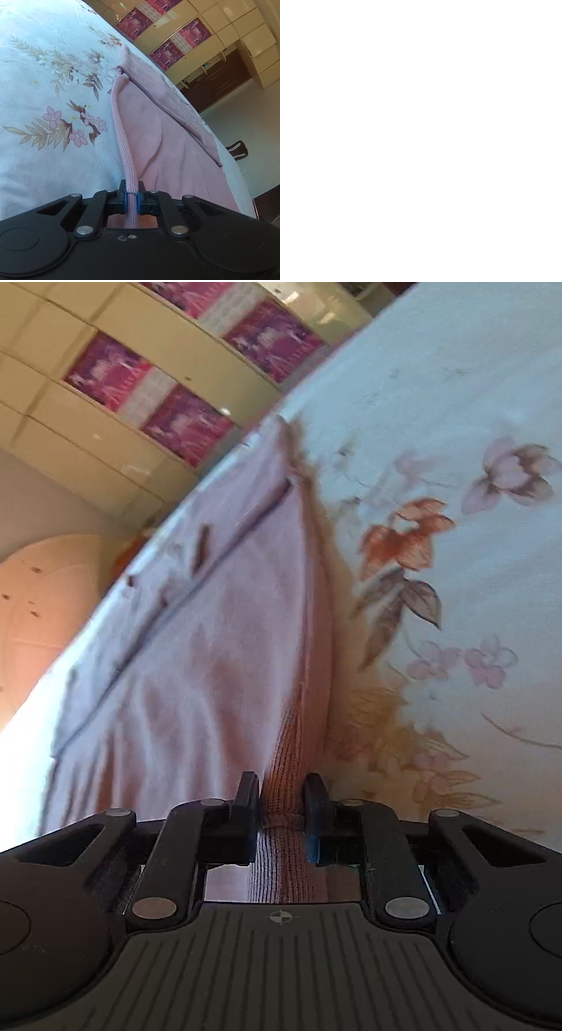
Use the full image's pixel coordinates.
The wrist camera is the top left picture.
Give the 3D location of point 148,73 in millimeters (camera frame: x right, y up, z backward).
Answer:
(27, 196, -445)

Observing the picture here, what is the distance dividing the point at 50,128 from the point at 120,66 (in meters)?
0.237

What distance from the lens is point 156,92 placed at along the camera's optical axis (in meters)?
0.388

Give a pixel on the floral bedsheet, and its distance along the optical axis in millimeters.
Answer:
(29, 86), 127 millimeters

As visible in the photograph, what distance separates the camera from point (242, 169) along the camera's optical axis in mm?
2283

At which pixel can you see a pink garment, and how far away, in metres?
(158, 140), 0.265 metres

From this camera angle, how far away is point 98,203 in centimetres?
8.3

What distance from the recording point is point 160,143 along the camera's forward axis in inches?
10.47

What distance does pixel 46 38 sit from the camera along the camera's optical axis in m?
0.186

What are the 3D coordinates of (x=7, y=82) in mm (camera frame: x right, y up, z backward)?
(-125, 57, -107)

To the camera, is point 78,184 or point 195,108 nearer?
point 78,184

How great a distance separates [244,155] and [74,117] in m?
2.893

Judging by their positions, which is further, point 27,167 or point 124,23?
point 124,23

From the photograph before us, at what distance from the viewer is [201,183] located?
0.301m

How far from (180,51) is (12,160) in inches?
109.42

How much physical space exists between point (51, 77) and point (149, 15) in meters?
2.534

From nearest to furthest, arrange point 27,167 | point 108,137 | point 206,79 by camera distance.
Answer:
point 27,167
point 108,137
point 206,79

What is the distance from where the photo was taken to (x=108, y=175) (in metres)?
0.152

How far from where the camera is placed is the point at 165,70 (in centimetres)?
256.5
